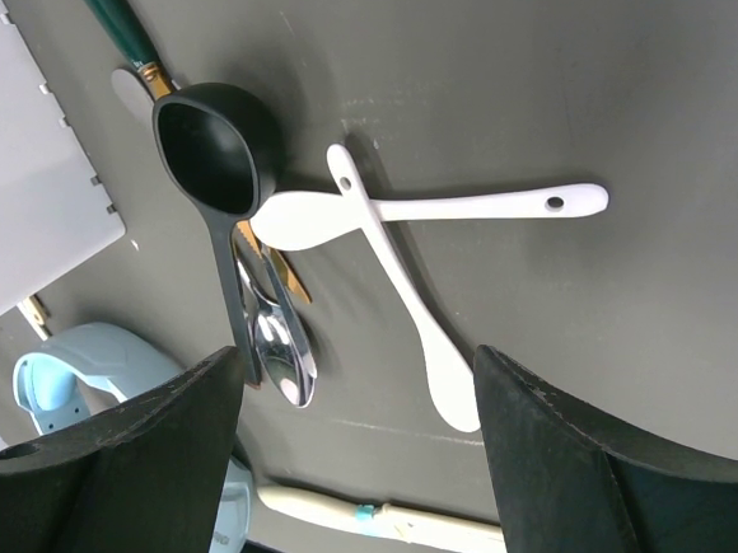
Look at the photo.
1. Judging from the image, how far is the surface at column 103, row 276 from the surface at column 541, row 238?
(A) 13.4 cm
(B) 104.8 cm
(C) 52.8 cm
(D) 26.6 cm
(D)
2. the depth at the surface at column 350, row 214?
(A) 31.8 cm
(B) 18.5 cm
(B)
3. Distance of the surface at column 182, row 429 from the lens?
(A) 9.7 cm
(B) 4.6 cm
(A)
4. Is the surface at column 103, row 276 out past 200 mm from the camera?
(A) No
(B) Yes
(B)
